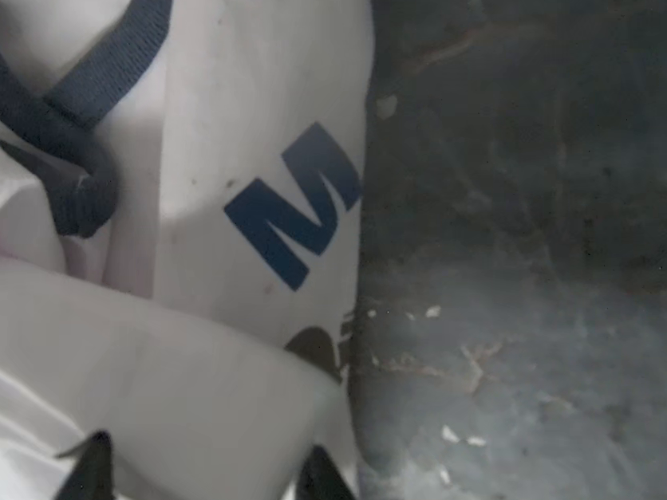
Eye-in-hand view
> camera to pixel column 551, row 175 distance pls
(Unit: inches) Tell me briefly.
Approximately 4.8 inches.
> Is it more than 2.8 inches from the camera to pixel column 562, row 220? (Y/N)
Y
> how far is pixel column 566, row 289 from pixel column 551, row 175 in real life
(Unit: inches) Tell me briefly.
0.9 inches
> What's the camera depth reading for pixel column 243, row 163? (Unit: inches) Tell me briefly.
4.3 inches or so.
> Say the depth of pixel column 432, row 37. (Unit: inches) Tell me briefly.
Pixel column 432, row 37 sits about 4.8 inches away.
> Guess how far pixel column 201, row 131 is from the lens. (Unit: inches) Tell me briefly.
Estimated at 4.1 inches.
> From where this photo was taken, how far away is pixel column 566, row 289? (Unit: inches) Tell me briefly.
Its depth is about 5.0 inches.
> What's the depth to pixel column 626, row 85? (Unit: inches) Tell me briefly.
Somewhere near 4.5 inches.
